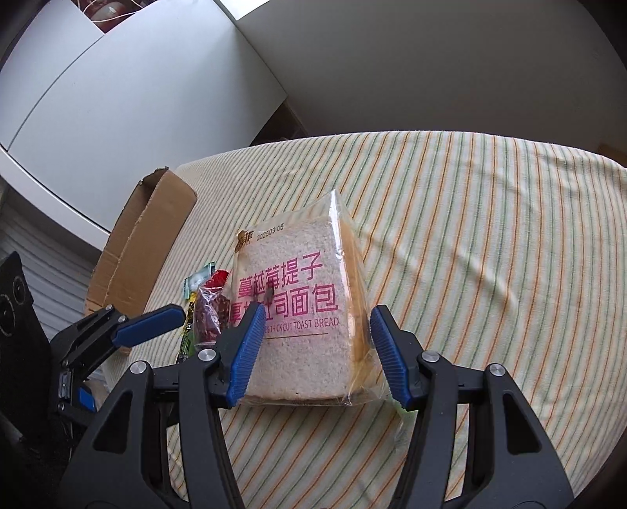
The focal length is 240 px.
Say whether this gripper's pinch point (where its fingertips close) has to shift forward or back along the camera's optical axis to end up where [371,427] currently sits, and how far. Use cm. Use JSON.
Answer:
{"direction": "back", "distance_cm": 2.8}

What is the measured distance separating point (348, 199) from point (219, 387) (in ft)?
0.505

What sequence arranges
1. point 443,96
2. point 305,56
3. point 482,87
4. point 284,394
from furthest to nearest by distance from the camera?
point 305,56
point 443,96
point 482,87
point 284,394

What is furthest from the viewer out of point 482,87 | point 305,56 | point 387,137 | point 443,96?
point 305,56

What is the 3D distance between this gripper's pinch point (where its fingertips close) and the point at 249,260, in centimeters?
5.2

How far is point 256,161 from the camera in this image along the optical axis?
0.884 feet

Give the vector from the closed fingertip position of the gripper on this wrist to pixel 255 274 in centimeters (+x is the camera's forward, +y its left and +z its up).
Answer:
(0.8, 3.6, 2.1)

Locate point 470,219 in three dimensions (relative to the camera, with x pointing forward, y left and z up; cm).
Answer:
(12.8, -9.8, 1.8)

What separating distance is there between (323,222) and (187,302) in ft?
0.578

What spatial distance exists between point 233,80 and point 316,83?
9.04 inches

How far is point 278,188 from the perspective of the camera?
22.6 centimetres

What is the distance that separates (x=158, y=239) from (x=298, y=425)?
0.880ft

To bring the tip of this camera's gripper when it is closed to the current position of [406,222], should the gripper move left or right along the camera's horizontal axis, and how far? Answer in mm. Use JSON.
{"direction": "right", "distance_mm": 59}

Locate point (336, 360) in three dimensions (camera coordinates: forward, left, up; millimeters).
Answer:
(101, -10, -51)

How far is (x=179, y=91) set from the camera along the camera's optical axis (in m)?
0.397

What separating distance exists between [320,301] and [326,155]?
0.502 ft

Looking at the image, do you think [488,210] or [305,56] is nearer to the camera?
[488,210]

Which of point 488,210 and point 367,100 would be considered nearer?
point 488,210

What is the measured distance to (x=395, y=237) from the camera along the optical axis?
148 mm

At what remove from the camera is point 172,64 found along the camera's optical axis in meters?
0.354

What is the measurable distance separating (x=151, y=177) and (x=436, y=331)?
0.426 metres

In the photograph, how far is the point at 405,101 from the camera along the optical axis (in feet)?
1.661

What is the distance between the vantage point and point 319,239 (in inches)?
4.85

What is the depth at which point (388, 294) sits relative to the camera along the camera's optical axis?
135 millimetres

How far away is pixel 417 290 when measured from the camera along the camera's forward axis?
12.7cm

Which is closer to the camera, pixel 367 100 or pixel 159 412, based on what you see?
pixel 159 412

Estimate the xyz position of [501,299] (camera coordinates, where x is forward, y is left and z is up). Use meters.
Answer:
(0.100, -0.102, -0.028)
